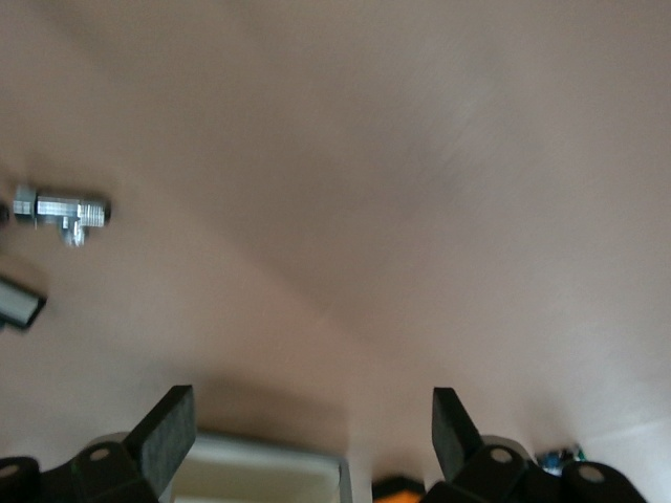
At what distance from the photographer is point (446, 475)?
13.9 centimetres

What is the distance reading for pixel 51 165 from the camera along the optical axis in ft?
0.932

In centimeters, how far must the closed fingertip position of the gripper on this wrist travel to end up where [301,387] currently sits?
35.7

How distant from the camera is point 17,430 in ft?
1.770

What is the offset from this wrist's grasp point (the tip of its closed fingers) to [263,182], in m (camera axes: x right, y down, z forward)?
(-0.046, -0.117, 0.140)

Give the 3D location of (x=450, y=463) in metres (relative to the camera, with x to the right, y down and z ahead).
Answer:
(0.036, 0.067, 0.129)

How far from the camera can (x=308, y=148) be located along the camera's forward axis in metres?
0.287

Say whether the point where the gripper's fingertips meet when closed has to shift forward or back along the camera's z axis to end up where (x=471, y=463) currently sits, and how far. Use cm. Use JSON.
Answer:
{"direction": "back", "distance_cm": 6.1}

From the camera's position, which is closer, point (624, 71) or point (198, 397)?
point (624, 71)

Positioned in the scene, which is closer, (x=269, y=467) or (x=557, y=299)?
(x=557, y=299)

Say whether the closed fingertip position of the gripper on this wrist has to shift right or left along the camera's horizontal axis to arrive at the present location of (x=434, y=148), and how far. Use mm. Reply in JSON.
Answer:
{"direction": "right", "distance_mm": 79}

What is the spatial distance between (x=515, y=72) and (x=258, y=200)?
7.83 inches

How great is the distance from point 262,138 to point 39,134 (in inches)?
5.82

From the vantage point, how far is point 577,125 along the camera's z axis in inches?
11.27

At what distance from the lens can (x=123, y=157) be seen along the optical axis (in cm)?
28.3

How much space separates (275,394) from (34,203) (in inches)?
13.39

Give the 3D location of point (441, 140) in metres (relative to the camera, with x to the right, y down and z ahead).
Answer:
(0.073, -0.082, 0.289)

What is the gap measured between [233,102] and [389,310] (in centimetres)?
24.8

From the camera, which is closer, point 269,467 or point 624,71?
point 624,71

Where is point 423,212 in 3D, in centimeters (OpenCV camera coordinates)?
(6.9, -3.6, 33.2)

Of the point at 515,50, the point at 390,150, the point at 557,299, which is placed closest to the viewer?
the point at 515,50

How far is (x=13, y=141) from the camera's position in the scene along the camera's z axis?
0.271 meters

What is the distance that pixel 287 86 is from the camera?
25.7 cm

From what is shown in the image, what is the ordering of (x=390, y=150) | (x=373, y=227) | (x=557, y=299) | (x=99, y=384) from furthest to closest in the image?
(x=99, y=384), (x=557, y=299), (x=373, y=227), (x=390, y=150)

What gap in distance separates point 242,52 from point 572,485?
0.840ft

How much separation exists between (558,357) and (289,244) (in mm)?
370

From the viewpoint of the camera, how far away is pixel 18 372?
1.481 feet
